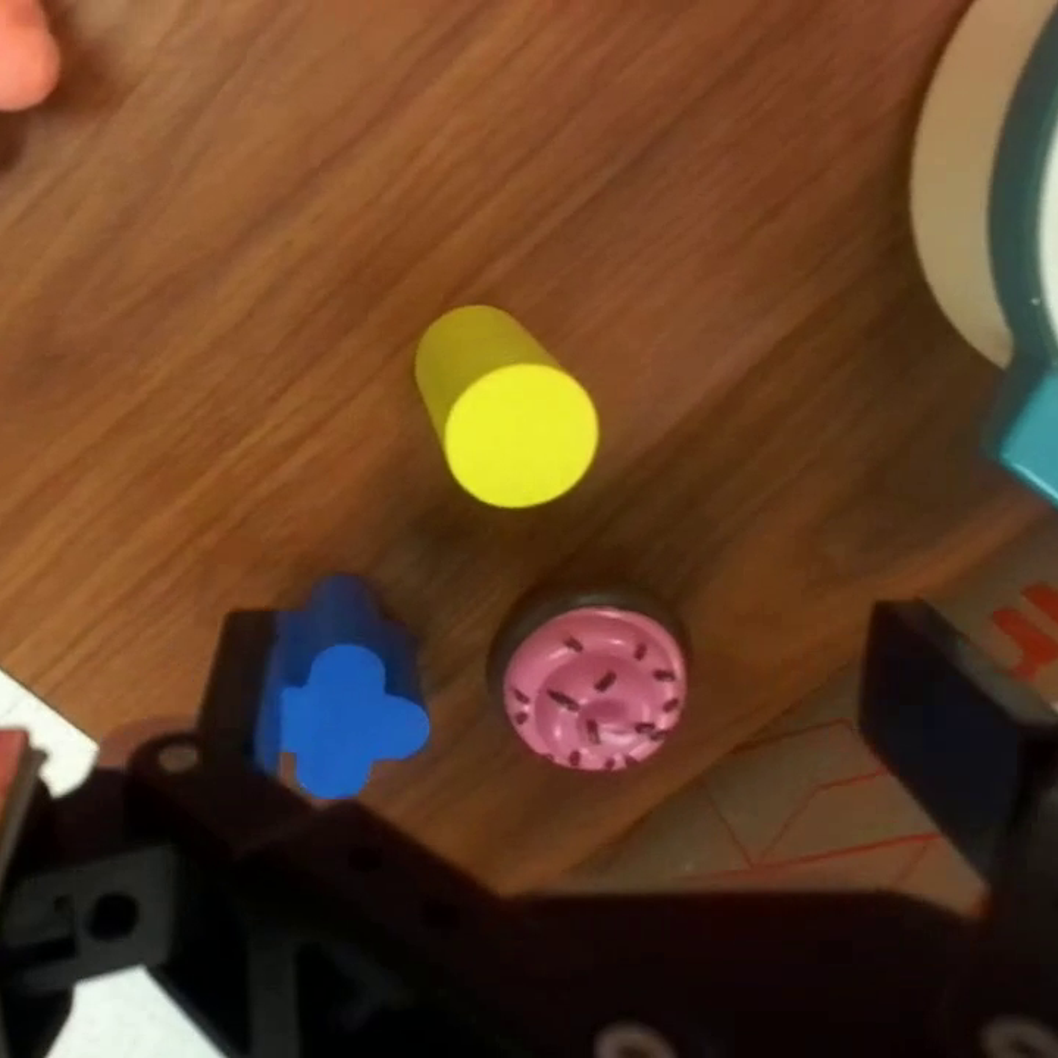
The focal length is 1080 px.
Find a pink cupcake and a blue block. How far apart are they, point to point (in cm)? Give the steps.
Pink cupcake: at (595, 686), depth ≈ 24.7 cm
Blue block: at (353, 720), depth ≈ 25.6 cm
Offset across the image ≈ 5.7 cm
Depth offset = 25.6 − 24.7 = 0.9 cm
Total distance = √(offset across the image² + depth offset²) = √(5.7² + 0.9²) = 5.8 cm
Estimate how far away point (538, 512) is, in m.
0.28
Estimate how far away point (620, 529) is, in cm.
28.8
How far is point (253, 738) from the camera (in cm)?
12.3
